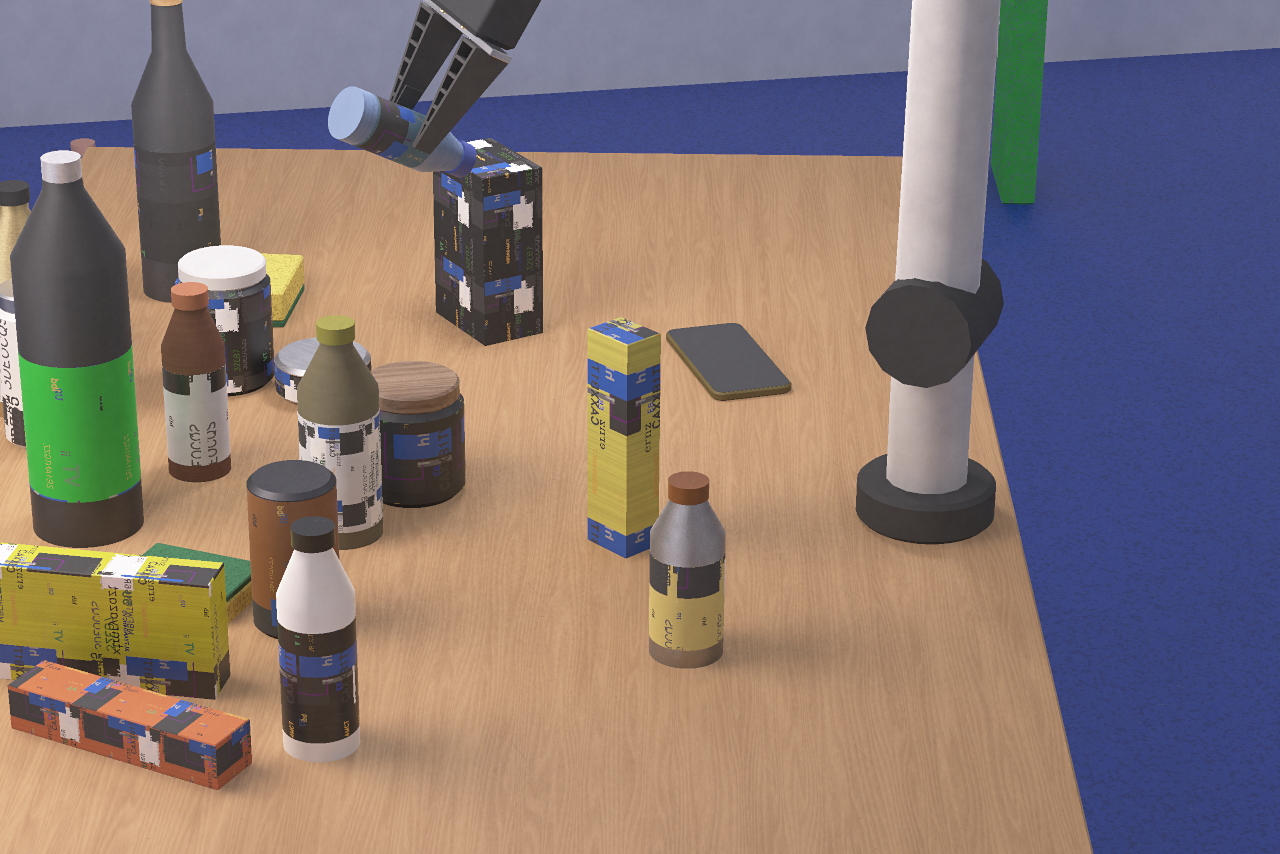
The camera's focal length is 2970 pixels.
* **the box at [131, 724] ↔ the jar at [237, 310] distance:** 63 cm
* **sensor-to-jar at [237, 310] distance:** 258 cm
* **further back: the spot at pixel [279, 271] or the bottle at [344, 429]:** the spot at pixel [279, 271]
